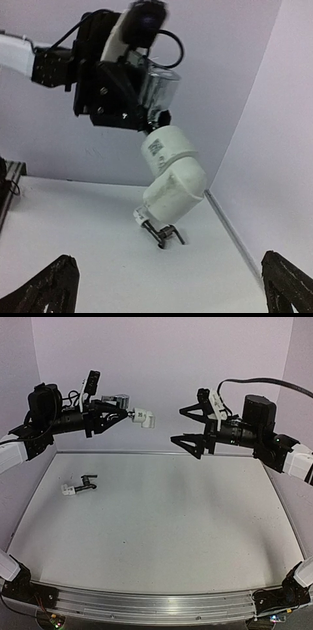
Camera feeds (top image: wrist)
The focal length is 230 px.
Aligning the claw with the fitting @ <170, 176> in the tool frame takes 0.1 cm left and 1.2 cm up.
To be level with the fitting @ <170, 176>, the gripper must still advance 6.3 cm.
